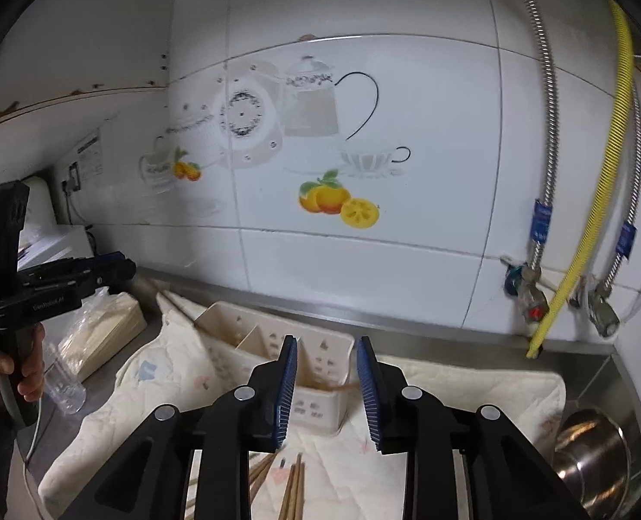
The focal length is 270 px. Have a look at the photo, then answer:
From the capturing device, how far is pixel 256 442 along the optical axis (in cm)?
6.0

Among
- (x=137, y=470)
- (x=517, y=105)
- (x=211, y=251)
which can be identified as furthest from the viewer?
(x=211, y=251)

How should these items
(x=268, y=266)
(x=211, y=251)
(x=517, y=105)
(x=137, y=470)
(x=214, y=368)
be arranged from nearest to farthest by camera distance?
(x=137, y=470) < (x=517, y=105) < (x=214, y=368) < (x=268, y=266) < (x=211, y=251)

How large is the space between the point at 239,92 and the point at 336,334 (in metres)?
0.33

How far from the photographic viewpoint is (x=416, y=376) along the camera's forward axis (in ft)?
1.09

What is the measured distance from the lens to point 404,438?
2.37 inches

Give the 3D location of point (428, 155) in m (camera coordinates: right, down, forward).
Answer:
(0.114, -0.113, 0.251)

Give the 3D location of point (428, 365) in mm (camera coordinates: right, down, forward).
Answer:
(151, 145, 329)

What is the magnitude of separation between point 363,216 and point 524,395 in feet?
1.18

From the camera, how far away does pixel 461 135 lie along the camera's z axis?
228 mm

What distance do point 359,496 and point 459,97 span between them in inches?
17.93

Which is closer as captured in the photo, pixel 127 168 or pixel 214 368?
pixel 214 368

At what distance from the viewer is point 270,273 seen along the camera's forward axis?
39.4 cm

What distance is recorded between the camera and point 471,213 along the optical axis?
0.26m

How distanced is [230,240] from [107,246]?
18.97 inches

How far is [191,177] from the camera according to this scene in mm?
366

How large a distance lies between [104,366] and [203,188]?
43.2 cm

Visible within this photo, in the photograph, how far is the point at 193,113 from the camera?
316 mm

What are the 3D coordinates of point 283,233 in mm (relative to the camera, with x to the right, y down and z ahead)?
(-50, -36, 356)

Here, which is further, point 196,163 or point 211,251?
point 211,251

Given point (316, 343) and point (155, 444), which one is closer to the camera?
point (155, 444)

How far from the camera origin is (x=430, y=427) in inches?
2.27
